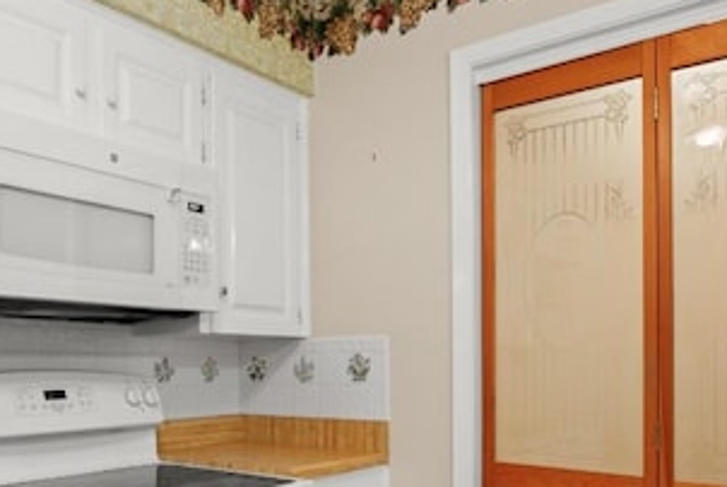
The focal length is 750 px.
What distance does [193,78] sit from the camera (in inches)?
88.0

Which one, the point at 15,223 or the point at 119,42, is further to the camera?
the point at 119,42

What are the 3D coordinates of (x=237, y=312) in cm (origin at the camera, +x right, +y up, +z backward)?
(-39, -21, -230)

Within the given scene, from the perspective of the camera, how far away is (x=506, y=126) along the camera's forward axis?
2.44 m

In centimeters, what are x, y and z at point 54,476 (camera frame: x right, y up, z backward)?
(-82, -61, -183)

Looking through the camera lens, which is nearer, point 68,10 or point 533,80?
point 68,10

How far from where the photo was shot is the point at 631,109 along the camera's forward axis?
2.25 metres

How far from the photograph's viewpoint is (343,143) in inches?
105

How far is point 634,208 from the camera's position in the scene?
7.26ft

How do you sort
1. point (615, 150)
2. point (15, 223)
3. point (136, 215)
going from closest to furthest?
1. point (15, 223)
2. point (136, 215)
3. point (615, 150)

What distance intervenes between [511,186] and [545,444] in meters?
0.76

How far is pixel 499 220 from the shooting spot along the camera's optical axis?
94.9 inches

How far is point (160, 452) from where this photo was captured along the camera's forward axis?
2.33 metres

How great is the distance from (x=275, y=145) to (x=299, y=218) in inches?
10.2

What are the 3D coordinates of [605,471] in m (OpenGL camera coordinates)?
(0.65, -0.63, -2.15)

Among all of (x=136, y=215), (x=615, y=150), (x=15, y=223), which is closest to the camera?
(x=15, y=223)

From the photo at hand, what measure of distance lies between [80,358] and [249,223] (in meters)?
0.68

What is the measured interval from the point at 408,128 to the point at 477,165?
0.84 feet

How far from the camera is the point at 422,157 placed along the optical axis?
250 centimetres

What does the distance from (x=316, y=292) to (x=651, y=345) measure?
3.44 feet

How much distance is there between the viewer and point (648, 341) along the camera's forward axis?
2.13 meters

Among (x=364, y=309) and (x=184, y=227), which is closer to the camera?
(x=184, y=227)

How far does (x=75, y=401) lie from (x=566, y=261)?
1436 mm
